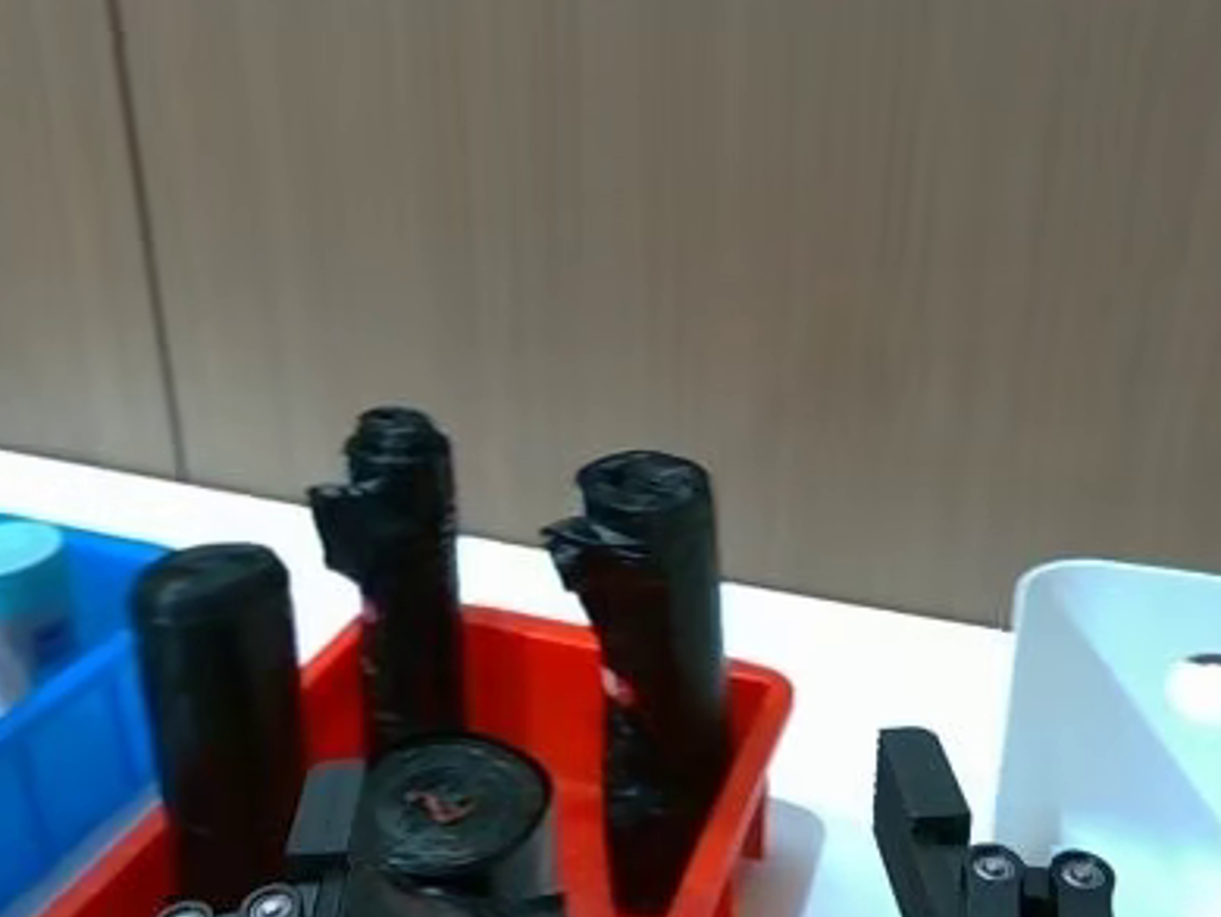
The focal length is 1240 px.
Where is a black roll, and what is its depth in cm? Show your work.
Location: (214, 614)
Edges: (155, 736), (298, 715)
Apparent span = √((298 - 155)² + (736 - 715)²) = 145 px
Real span ≈ 3.9 cm
Distance from the camera = focal length · real span / apparent span = 1240 · 3.9 / 145 = 33.4 cm
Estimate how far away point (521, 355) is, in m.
0.652
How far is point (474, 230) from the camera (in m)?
0.637
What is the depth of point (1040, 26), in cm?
50.6
